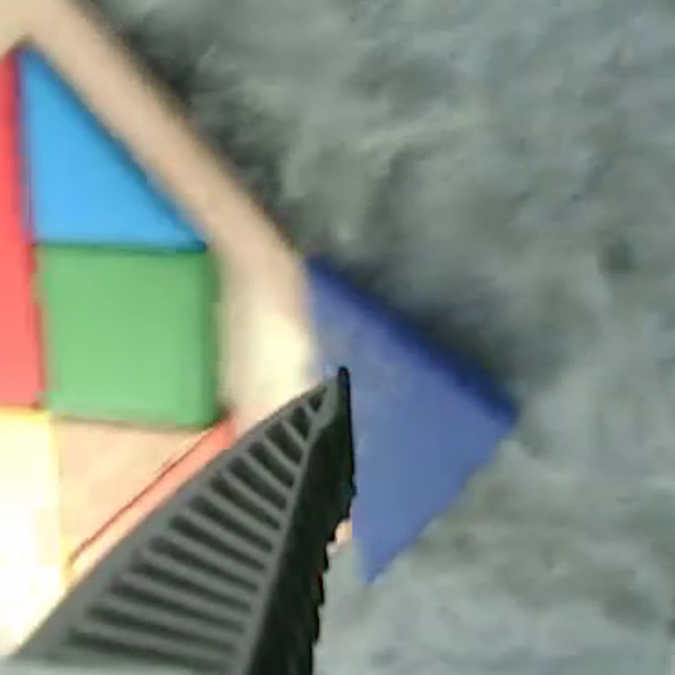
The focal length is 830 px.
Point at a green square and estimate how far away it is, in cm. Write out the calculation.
Pixel: (129, 316)
Endpoints: (128, 250), (128, 422)
Size in pixels = 422 - 250 = 172 px
Physical size ≈ 3.6 cm
Depth = focal length * physical size / size in pixels = 830 * 3.6 / 172 = 17.4 cm
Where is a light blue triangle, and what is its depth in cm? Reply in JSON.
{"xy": [92, 197], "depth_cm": 15.6}
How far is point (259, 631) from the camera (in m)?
0.081
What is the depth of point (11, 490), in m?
0.177
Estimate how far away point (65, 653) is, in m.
0.078
